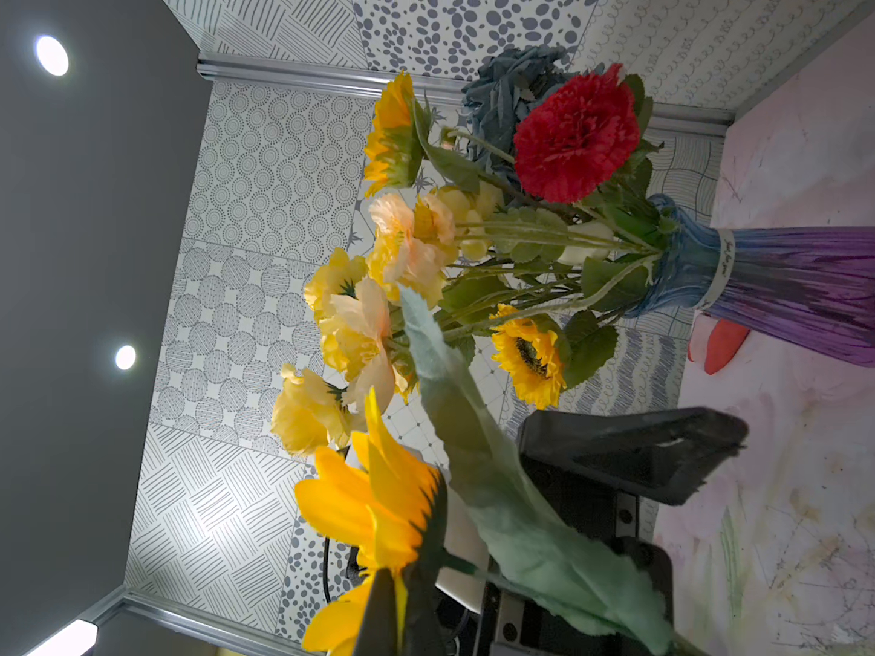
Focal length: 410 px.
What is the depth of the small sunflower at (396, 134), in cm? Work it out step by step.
Physical size ≈ 3.6 cm
Edge pixels: (370, 133), (416, 135)
Size in the image = √((416 - 370)² + (135 - 133)²) = 46 px
Distance from the camera = focal length × physical size / size in the image = 410 × 3.6 / 46 = 32.1 cm
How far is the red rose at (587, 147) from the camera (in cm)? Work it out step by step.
Physical size ≈ 6.0 cm
Edge pixels: (548, 97), (610, 176)
Size in the image = √((610 - 548)² + (176 - 97)²) = 100 px
Distance from the camera = focal length × physical size / size in the image = 410 × 6.0 / 100 = 24.6 cm
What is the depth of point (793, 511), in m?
0.41
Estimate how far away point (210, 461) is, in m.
0.80
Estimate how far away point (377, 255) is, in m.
0.30
